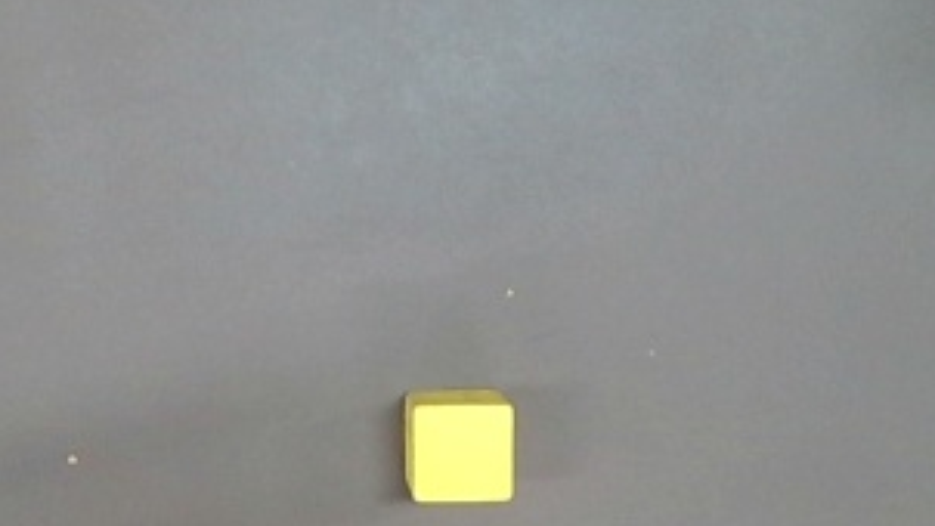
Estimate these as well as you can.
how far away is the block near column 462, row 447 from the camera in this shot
Approx. 59.5 cm
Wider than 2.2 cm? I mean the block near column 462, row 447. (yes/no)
Yes
